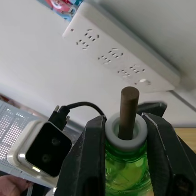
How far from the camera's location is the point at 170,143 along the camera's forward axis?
6.9 cm

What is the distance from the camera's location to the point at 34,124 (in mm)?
172

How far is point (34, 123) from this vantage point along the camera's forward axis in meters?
0.173

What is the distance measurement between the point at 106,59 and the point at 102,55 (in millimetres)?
11

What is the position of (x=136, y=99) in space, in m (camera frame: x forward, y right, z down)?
(0.072, 0.015, 0.001)

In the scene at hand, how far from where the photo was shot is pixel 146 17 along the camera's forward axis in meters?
0.223

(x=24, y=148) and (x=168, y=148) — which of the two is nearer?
(x=168, y=148)

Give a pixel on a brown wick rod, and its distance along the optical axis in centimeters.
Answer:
(128, 111), 7.5 centimeters

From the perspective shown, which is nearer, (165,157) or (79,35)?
(165,157)

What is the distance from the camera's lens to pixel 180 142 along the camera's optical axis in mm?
69

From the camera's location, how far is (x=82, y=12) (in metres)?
0.220

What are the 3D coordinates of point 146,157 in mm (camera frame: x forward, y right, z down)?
(89, 24, 30)

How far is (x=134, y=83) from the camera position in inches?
12.08

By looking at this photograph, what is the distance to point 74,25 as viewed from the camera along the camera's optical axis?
0.786ft

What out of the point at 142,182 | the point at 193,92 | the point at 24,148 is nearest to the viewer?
the point at 142,182

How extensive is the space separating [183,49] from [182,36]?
2.2 cm

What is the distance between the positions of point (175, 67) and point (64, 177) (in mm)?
254

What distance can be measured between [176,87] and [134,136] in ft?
0.847
